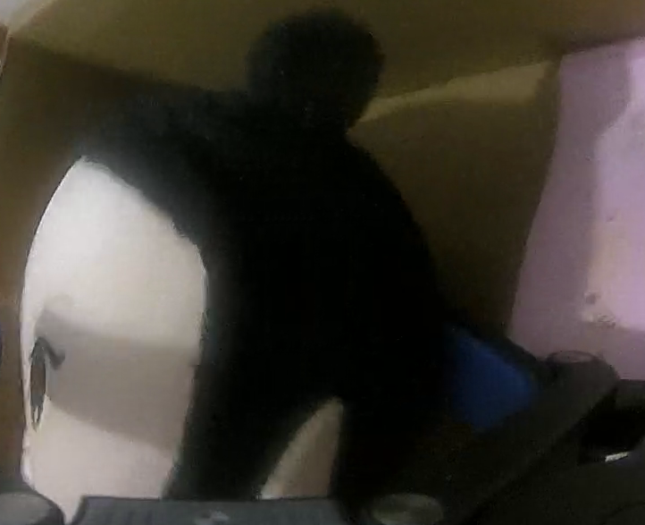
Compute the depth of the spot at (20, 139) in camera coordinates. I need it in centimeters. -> Its depth is about 22.3 cm.
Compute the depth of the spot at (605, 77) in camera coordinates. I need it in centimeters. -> Its depth is about 16.3 cm.
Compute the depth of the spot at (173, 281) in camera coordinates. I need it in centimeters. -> Its depth is about 9.6 cm.
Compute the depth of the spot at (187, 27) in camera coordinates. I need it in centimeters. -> Its depth is about 19.8 cm.
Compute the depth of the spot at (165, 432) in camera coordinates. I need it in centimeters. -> Its depth is about 9.5 cm.
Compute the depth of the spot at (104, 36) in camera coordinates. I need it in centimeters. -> Its depth is about 21.1 cm.
